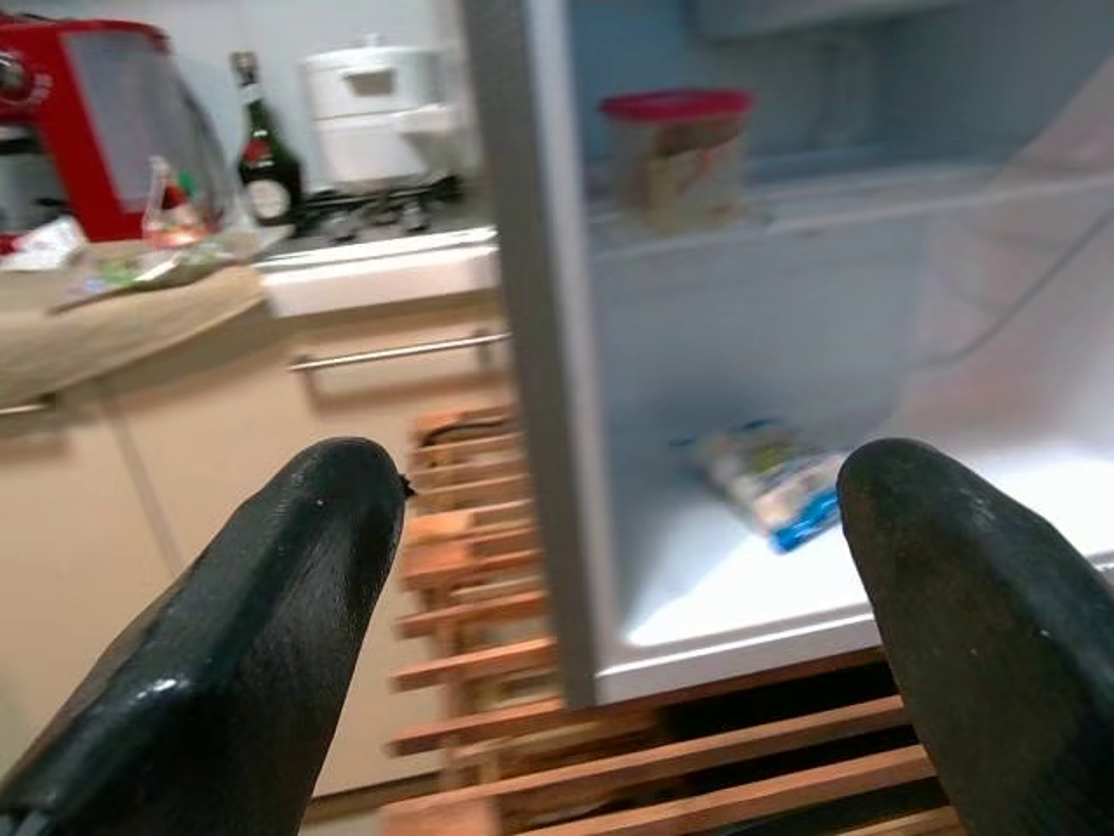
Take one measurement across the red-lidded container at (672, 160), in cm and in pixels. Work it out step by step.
Real size ≈ 7.2 cm
Edges: (612, 168), (742, 151)
Apparent size = √((742 − 612)² + (168 − 151)²) = 131 px
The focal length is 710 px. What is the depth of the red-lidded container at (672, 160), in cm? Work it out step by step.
Depth = focal length × real size ÷ apparent size = 710 × 7.2 ÷ 131 = 39.0 cm
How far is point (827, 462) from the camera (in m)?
0.460
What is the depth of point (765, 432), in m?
0.505
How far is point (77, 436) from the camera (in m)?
0.729
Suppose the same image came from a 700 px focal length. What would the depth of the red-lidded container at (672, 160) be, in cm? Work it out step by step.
Depth = focal length × real size ÷ apparent size = 700 × 7.2 ÷ 131 = 38.5 cm
